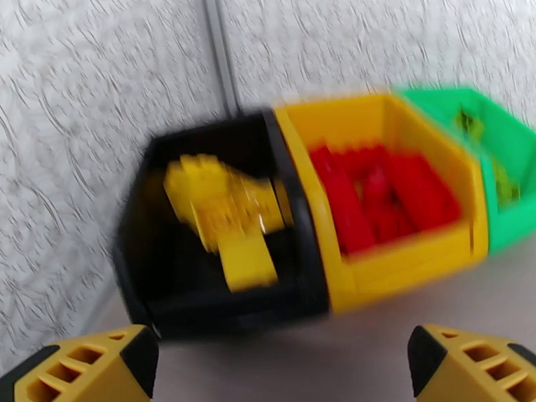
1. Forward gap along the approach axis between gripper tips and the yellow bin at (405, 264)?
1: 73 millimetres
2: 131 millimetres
1: 73 millimetres
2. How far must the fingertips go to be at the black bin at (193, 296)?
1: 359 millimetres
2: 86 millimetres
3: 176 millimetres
2: 86 millimetres
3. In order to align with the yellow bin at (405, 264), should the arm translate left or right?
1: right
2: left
1: right
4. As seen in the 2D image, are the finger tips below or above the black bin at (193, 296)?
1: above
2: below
2: below
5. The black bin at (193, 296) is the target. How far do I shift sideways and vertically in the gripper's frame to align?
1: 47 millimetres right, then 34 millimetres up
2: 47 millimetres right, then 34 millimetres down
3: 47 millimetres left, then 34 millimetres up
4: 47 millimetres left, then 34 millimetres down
4: 47 millimetres left, then 34 millimetres down
